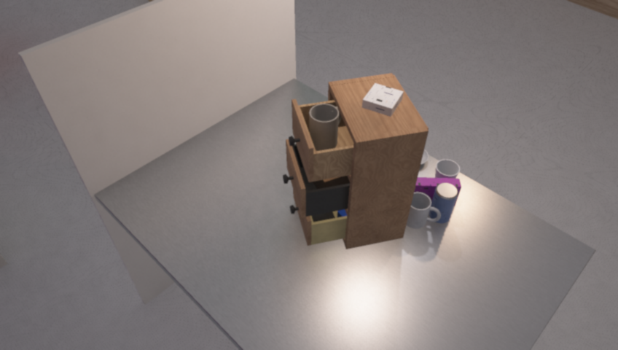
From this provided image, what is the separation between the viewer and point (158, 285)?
6.774ft

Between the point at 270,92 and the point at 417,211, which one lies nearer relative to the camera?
the point at 417,211

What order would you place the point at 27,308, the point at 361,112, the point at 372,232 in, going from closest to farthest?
1. the point at 361,112
2. the point at 372,232
3. the point at 27,308

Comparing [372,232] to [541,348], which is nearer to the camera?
[372,232]

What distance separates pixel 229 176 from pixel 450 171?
0.741 m

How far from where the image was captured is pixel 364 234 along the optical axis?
1372 mm

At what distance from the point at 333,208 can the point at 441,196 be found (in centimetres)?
33.7

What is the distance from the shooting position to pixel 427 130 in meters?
1.130

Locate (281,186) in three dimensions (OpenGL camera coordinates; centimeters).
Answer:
(-9.2, -3.8, -158.3)

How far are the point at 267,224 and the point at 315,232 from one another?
18.7cm

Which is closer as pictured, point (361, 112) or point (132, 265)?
point (361, 112)

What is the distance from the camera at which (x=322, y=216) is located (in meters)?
1.455

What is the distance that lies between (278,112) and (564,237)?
3.553 feet

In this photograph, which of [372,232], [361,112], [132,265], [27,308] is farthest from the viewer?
[27,308]

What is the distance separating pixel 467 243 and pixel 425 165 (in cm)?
33.7

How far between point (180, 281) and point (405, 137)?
0.737 meters

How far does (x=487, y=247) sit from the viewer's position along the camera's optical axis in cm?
141.0

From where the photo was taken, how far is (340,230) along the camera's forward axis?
4.528 feet

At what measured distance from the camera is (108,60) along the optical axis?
1355 mm

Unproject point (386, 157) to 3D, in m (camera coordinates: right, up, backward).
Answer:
(0.190, 0.044, -1.160)

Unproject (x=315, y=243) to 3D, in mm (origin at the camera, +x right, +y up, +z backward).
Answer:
(20, -201, -1395)

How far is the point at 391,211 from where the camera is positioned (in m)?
1.325

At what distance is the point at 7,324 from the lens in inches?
78.83
